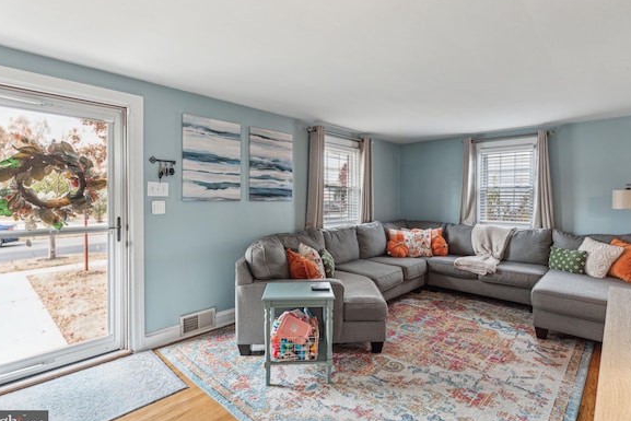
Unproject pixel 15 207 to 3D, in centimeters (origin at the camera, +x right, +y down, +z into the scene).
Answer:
(-209, -2, 239)

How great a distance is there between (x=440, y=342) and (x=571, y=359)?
996 millimetres

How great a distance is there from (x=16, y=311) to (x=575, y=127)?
19.3 feet

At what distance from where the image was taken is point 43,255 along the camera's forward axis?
100 inches

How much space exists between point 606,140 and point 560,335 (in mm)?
2454

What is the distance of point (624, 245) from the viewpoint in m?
3.41

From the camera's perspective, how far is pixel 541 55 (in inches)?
86.8

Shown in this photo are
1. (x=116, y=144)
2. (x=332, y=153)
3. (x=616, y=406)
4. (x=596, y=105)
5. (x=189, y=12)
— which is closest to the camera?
(x=616, y=406)

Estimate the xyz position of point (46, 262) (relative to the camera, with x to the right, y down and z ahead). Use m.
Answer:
(-2.01, 0.39, 2.57)

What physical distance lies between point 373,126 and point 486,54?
227 cm

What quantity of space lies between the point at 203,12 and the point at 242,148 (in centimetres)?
181

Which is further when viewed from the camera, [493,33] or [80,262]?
[80,262]

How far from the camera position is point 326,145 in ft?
15.0

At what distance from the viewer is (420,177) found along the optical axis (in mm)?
5582

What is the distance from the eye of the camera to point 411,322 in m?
3.46

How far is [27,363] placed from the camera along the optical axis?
2.49m

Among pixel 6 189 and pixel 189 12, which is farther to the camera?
pixel 6 189

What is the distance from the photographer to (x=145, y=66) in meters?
2.50

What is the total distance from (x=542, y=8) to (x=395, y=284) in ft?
9.52

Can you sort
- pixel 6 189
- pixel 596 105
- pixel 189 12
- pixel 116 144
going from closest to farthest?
pixel 189 12
pixel 6 189
pixel 116 144
pixel 596 105

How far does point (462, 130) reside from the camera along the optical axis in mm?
4635

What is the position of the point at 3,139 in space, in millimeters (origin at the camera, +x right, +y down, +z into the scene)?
(-2122, -486, 2328)

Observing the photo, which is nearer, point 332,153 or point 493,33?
point 493,33
